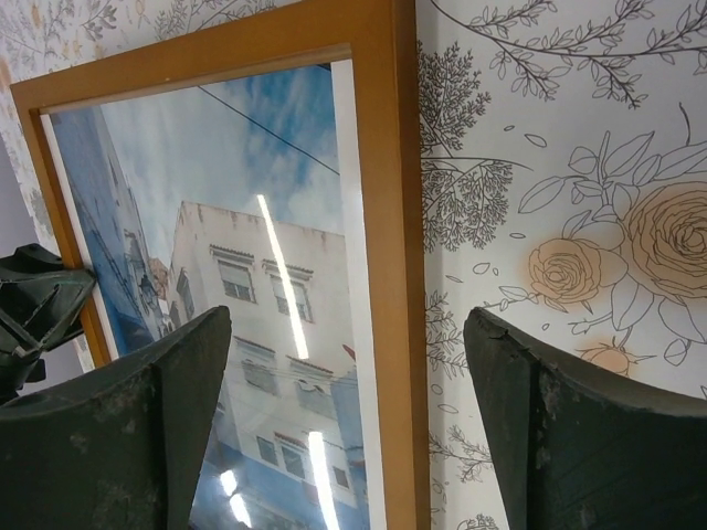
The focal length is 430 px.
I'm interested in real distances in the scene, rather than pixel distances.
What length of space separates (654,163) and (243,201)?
195 mm

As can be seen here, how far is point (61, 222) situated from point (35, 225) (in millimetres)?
384

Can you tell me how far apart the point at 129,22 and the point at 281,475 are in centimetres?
35.4

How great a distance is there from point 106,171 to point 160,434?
0.952ft

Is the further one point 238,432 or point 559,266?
point 238,432

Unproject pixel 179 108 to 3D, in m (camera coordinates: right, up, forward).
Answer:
(-0.102, 0.094, 0.255)

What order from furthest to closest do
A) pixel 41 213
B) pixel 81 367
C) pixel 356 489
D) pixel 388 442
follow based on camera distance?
pixel 81 367 → pixel 41 213 → pixel 356 489 → pixel 388 442

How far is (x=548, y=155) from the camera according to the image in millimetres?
157

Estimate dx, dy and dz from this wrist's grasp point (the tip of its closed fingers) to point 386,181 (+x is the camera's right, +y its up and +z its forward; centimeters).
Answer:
(1.7, 5.3, 3.2)

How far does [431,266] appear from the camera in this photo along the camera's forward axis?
205 mm

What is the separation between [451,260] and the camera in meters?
0.197

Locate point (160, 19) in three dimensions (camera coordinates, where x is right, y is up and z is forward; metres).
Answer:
(-0.130, 0.168, 0.291)

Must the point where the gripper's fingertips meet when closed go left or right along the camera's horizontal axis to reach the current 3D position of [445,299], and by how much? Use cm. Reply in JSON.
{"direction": "right", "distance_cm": 4.7}

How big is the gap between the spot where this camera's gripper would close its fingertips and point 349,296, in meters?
0.078

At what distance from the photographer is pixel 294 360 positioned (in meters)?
0.269

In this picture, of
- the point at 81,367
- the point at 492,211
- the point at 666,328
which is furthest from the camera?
the point at 81,367

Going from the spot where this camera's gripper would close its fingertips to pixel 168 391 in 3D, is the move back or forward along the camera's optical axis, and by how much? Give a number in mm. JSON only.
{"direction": "back", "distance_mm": 50}

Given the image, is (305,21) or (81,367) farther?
(81,367)

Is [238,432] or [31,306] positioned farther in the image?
[31,306]

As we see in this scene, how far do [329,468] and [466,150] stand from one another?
0.699 feet

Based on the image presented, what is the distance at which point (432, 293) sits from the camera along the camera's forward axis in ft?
0.685

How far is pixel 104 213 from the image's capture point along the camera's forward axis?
0.347 meters

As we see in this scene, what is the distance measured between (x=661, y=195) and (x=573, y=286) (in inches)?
1.69

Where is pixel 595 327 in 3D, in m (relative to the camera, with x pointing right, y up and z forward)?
(0.093, -0.023, 0.163)

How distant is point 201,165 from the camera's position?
0.260 meters

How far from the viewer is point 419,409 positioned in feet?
0.723

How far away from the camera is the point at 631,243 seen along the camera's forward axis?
14.7 cm
